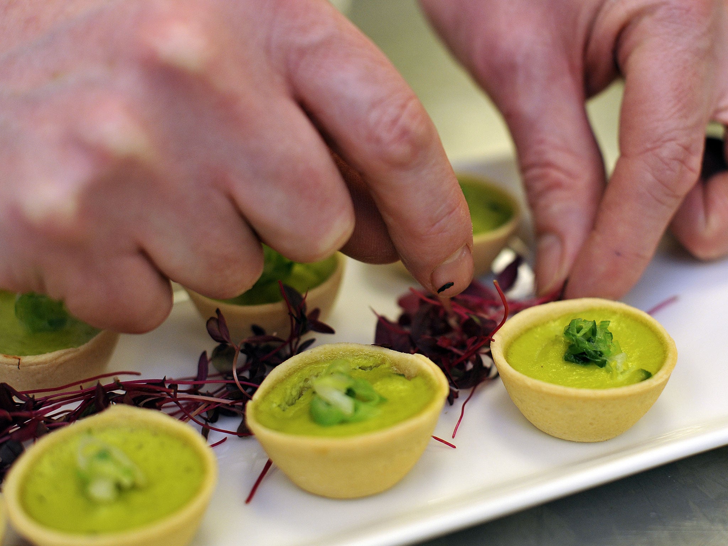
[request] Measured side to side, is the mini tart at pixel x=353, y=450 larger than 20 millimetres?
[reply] yes
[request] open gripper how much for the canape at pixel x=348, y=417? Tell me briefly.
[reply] 44 millimetres
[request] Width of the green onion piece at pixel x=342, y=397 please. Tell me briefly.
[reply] Best guess: 16 millimetres.
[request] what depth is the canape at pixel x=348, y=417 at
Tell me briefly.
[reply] I'd estimate 223 millimetres.
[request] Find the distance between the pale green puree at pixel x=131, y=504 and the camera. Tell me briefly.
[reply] 206 millimetres, roughly.
